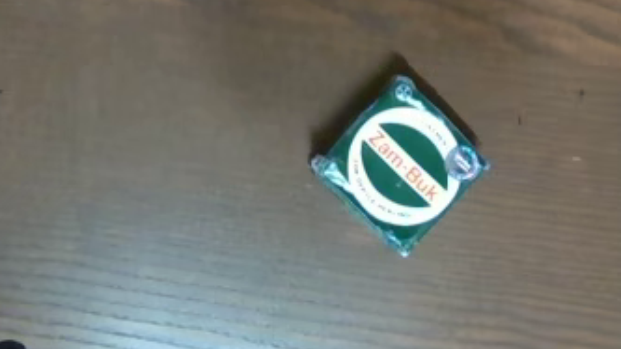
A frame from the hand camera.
**Estimate the camera's range to the point at <230, 41>.
a. 7 centimeters
b. 30 centimeters
c. 18 centimeters
d. 11 centimeters**
b

**Please tell me the depth of the point at <194, 340> as seen from the camera.
a. 31 centimeters
b. 10 centimeters
c. 17 centimeters
d. 54 centimeters**
a

**What's the distance to the point at <273, 275> from the camera position?
a. 22 centimeters
b. 15 centimeters
c. 31 centimeters
d. 44 centimeters**
c

**The point at <511, 187> from the point at <230, 41>, distance?
a. 8 centimeters
b. 36 centimeters
c. 17 centimeters**
c

